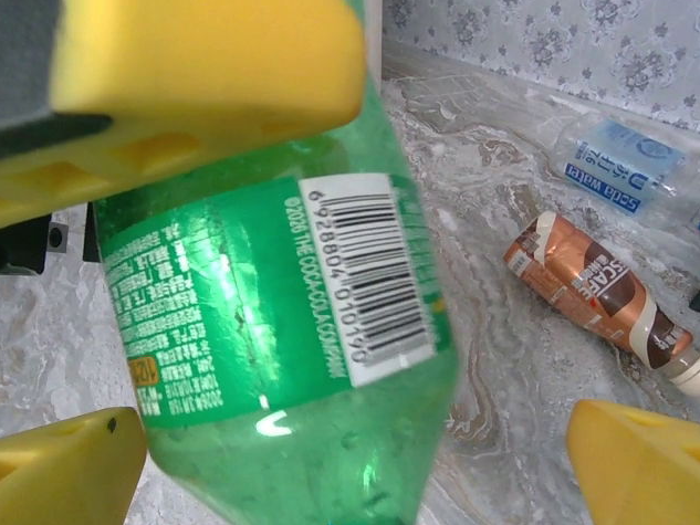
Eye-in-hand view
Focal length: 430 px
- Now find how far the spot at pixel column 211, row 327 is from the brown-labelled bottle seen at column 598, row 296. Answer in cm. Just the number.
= 31.4
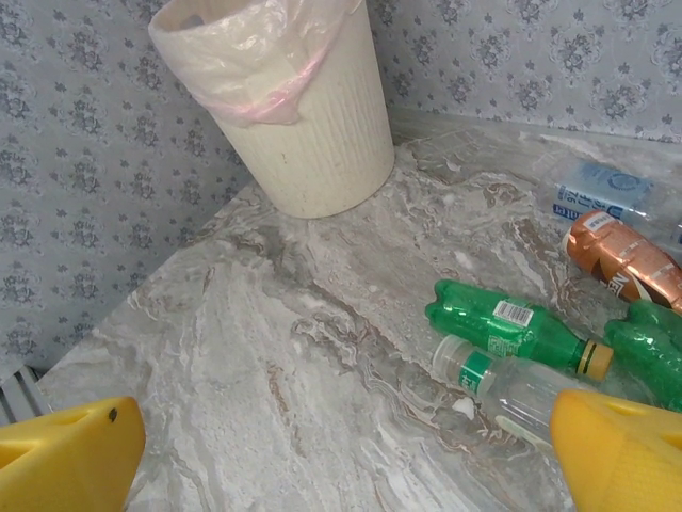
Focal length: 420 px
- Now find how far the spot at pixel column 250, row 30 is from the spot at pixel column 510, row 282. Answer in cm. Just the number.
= 37.9
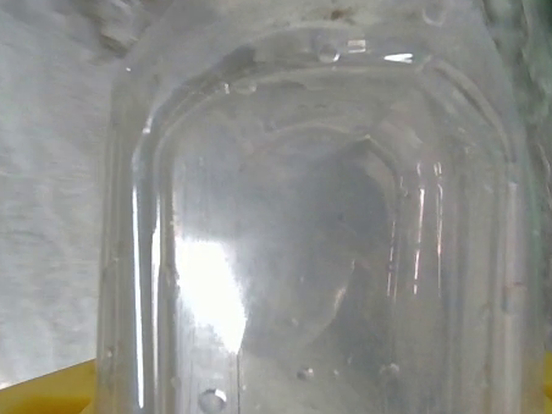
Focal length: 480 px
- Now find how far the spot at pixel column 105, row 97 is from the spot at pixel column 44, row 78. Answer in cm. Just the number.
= 2.9
